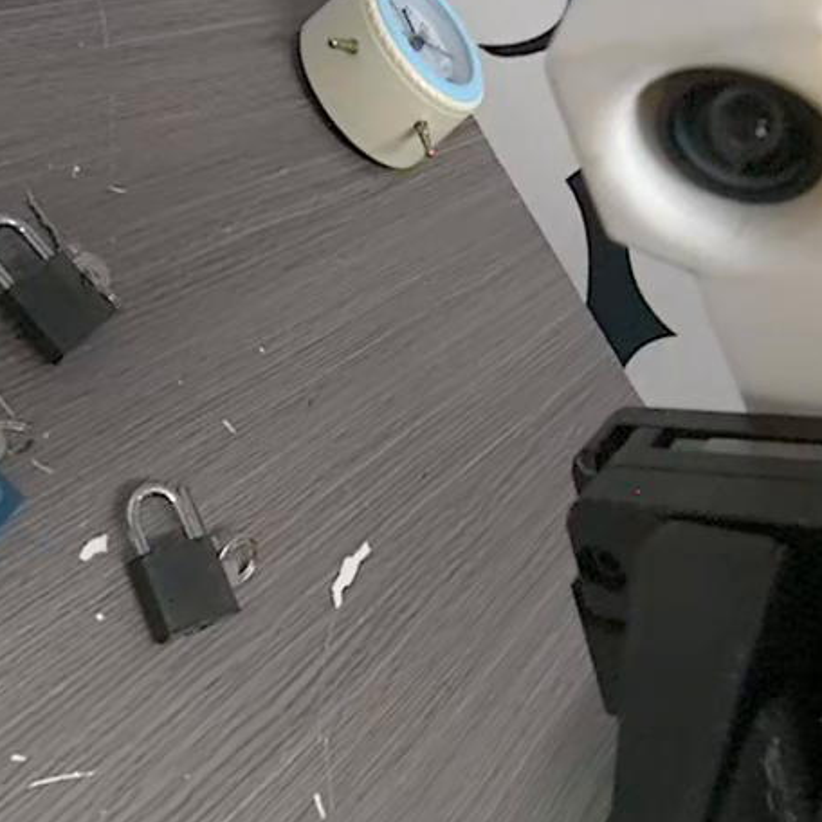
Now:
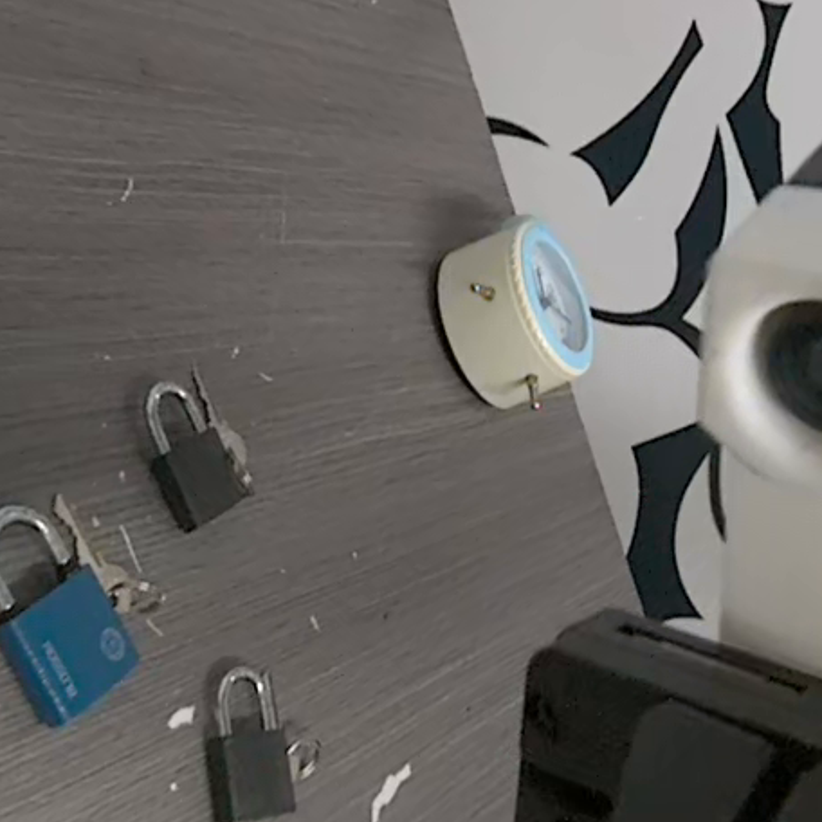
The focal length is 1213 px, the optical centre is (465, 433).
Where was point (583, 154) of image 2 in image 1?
out of view
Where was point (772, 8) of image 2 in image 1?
out of view
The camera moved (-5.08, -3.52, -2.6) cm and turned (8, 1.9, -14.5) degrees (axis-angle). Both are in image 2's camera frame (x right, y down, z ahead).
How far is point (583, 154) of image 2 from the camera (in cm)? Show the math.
Same point in image 1: out of view, so can't triangulate
Depth by eye ~ 79.9 cm
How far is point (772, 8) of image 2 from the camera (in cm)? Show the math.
Same point in image 1: out of view, so can't triangulate
Depth by eye ~ 73.1 cm
